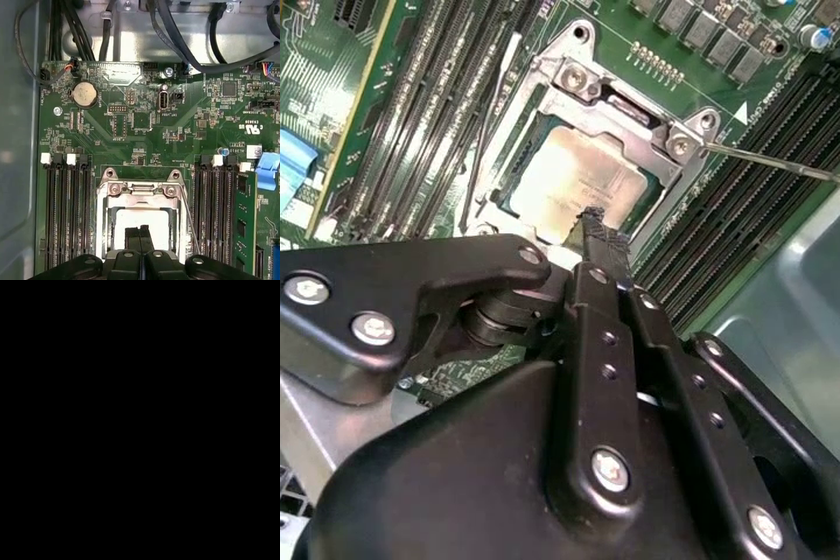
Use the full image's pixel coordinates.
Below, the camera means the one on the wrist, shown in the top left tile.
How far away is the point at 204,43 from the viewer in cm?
21.6

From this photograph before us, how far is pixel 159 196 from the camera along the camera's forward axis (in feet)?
0.62

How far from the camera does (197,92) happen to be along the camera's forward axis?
7.93 inches

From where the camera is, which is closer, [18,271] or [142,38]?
[18,271]

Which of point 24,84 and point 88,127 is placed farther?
point 88,127

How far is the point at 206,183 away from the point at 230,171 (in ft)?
0.07

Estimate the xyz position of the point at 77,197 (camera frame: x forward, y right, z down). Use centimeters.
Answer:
(19.1, -5.3, 4.9)

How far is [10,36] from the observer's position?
0.15m

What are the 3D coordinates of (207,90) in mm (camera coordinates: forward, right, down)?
(202, 57, -43)

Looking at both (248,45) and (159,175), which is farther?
(248,45)

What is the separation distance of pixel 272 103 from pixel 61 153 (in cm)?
17.4

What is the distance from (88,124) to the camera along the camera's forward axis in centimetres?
19.6

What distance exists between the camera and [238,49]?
0.712 feet

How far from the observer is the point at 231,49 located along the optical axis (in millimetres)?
217

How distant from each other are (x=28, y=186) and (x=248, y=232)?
17.3 cm

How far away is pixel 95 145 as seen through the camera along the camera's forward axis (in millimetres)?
196

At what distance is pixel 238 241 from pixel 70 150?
0.15m
